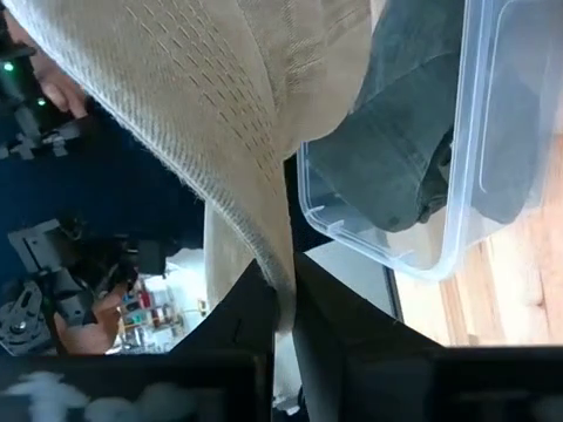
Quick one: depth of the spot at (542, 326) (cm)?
38.1 centimeters.

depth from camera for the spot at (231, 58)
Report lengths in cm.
9.2 centimeters.

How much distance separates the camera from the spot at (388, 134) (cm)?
28.3 centimeters.

